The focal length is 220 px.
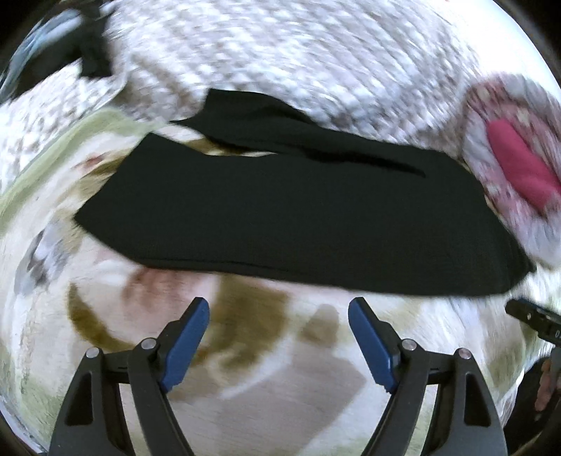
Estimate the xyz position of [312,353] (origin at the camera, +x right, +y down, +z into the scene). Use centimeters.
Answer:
(2.1, 6.4, 11.1)

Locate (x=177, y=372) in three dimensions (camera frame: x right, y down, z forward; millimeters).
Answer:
(-38, 50, 65)

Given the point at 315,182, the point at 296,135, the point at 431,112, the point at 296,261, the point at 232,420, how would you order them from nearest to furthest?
the point at 232,420
the point at 296,261
the point at 315,182
the point at 296,135
the point at 431,112

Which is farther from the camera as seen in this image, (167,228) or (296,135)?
(296,135)

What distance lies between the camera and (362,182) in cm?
23.2

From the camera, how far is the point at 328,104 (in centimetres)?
34.6

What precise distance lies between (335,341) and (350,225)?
102 mm

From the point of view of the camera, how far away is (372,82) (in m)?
0.312

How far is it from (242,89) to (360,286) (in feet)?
1.259

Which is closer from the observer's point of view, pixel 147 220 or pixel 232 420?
pixel 232 420

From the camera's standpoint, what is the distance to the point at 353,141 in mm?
279

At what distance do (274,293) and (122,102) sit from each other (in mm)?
482

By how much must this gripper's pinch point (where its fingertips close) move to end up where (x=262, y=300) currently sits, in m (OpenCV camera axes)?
(-0.009, 0.002, 0.000)

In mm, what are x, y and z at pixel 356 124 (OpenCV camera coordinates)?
(166, -244, 380)

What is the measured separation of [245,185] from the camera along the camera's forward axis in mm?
203

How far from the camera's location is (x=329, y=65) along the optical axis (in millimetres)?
309

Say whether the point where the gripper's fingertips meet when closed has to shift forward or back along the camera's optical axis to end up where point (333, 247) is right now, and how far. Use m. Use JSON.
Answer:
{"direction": "forward", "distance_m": 0.029}

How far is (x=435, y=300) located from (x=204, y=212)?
206 millimetres

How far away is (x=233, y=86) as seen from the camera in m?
0.320

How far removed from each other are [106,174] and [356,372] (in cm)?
27.3

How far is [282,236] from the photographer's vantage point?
0.162 metres

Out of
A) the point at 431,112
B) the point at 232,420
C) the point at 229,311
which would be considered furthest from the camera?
the point at 431,112

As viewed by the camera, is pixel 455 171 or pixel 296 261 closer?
pixel 296 261

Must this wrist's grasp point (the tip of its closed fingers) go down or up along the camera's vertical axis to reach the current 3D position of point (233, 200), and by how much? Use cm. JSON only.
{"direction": "up", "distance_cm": 7.2}

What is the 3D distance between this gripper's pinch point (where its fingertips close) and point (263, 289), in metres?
0.010

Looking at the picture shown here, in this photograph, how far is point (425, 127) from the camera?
37.1cm

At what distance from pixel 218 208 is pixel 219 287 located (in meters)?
0.072
